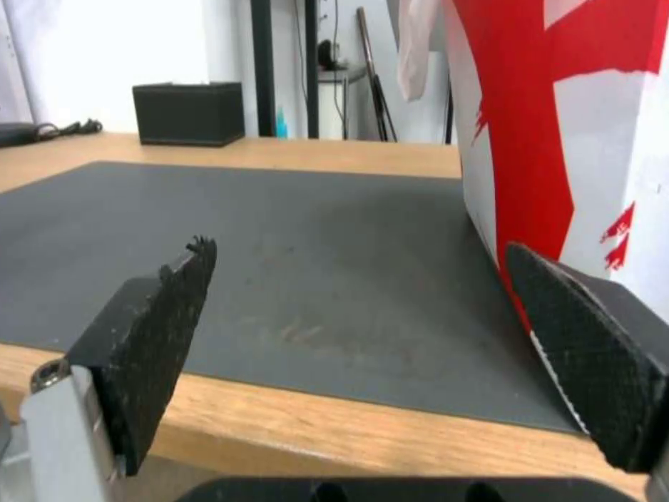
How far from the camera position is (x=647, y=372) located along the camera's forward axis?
0.236 ft

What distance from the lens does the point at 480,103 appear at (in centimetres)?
23.1

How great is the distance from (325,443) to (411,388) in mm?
60

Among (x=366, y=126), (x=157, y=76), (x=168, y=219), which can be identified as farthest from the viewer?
(x=366, y=126)

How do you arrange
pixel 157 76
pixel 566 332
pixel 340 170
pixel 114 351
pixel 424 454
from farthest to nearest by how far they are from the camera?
1. pixel 157 76
2. pixel 340 170
3. pixel 424 454
4. pixel 566 332
5. pixel 114 351

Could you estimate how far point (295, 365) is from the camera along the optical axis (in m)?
0.230

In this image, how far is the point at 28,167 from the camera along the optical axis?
24.38 inches

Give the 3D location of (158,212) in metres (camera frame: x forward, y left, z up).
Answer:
(0.442, 0.226, 0.038)

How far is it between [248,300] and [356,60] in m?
2.779

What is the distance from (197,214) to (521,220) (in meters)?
0.361

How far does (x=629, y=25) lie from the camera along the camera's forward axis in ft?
0.486

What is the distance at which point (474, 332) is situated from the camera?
25.4cm

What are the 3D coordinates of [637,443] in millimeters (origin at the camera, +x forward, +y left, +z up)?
(75, -65, -31)

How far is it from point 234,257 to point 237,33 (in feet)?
2.558

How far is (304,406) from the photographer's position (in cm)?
20.6

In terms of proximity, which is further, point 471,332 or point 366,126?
point 366,126

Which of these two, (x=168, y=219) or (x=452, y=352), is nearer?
(x=452, y=352)

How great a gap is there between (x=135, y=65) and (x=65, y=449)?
3.232 feet

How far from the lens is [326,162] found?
2.050 feet

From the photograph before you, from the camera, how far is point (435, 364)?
230 millimetres

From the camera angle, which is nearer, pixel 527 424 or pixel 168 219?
pixel 527 424

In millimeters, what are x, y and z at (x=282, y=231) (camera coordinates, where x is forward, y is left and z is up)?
(390, 59, 17)

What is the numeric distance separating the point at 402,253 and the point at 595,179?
0.633ft
